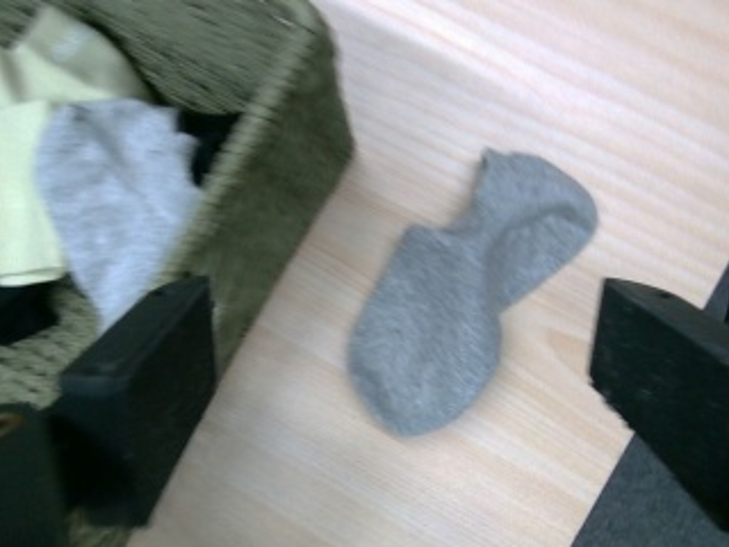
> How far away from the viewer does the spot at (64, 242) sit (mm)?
213
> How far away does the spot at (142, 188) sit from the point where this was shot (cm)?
21.6
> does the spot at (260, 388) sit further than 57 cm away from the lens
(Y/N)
N
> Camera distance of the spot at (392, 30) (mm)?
250
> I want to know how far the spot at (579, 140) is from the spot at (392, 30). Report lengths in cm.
10.8
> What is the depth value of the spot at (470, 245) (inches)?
8.6
